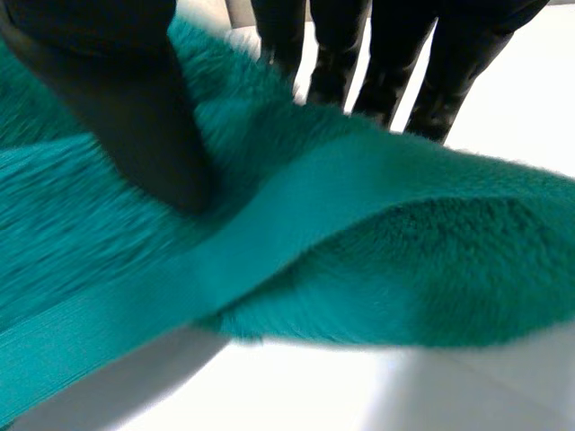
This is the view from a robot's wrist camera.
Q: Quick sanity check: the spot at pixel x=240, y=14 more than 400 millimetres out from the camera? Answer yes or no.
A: Yes
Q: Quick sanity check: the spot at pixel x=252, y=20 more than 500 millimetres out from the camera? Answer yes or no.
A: Yes
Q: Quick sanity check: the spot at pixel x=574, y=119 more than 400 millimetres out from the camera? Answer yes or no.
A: No
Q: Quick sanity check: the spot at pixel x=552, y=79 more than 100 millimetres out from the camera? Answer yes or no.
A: Yes
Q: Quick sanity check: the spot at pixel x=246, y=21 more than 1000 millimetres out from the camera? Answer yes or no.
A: No
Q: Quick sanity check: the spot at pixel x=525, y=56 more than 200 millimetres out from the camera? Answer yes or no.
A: Yes
